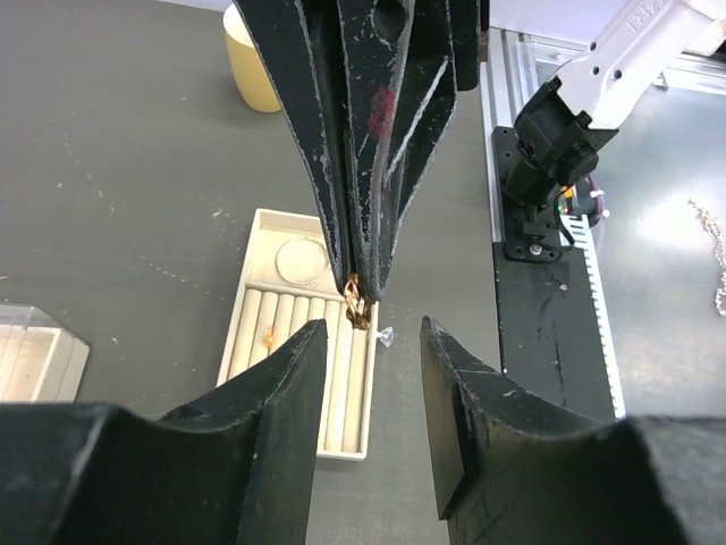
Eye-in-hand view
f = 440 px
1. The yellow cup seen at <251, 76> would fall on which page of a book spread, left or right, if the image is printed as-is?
left
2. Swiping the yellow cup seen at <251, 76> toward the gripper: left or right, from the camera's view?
right
